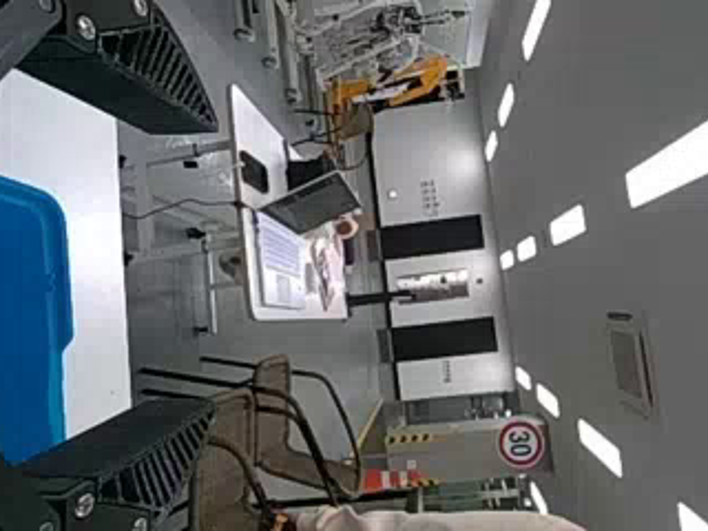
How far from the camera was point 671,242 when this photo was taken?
300.5cm

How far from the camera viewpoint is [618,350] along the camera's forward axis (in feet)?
13.409

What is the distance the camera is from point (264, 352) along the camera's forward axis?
318.0 cm

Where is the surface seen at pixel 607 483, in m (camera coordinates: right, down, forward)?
(2.643, 2.279, 4.790)

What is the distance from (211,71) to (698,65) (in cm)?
277.1

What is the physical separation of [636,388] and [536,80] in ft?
11.836

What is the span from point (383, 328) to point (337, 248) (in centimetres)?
624.2

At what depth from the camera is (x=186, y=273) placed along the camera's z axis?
2.301 m

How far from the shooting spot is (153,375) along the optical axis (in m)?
1.837

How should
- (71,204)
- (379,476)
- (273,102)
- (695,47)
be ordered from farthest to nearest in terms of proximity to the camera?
(379,476) → (273,102) → (695,47) → (71,204)

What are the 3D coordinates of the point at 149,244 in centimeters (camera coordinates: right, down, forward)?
(-54.4, -5.7, 133.1)

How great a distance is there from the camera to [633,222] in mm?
3507

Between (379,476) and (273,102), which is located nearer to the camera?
(273,102)

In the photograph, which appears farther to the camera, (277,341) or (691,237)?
(277,341)

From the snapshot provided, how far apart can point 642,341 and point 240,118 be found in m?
3.600

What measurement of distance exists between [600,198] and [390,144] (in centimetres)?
417.9

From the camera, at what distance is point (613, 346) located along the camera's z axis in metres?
4.148

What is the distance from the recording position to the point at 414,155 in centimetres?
766.3

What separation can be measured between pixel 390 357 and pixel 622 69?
5.882 metres

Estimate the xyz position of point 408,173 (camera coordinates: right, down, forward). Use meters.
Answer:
(0.887, -1.483, 7.707)

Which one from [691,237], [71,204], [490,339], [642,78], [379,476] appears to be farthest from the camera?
[490,339]

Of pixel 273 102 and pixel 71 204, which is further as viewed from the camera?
pixel 273 102

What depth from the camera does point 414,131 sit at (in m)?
7.629
